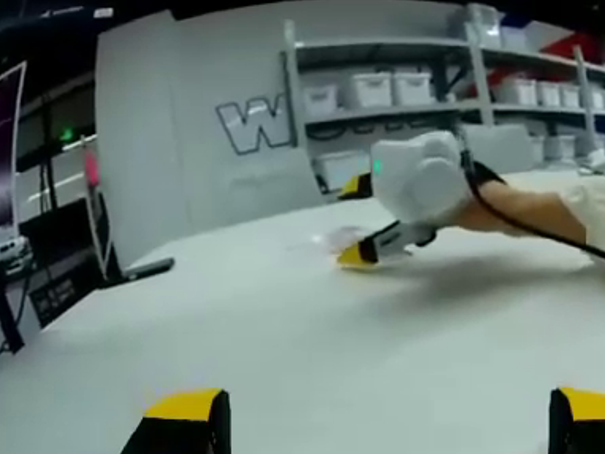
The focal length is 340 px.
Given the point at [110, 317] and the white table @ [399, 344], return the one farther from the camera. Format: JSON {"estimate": "point at [110, 317]"}
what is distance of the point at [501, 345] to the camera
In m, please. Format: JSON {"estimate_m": 0.169}
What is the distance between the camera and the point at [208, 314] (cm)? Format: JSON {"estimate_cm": 34.5}
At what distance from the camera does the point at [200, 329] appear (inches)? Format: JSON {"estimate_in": 12.0}
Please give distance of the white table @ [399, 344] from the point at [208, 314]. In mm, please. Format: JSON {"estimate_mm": 217}
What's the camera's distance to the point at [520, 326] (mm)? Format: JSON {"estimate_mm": 182}
